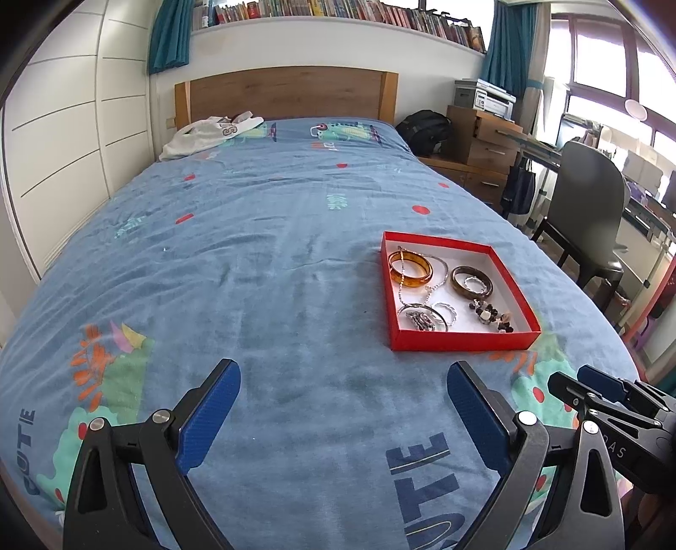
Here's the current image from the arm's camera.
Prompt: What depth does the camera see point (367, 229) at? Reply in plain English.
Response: It's about 47.9 centimetres away.

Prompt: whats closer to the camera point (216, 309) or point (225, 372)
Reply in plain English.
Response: Point (225, 372) is in front.

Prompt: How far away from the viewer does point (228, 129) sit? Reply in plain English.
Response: About 110.5 centimetres from the camera.

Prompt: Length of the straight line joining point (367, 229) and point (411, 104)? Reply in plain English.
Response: Somewhere around 166.8 centimetres.

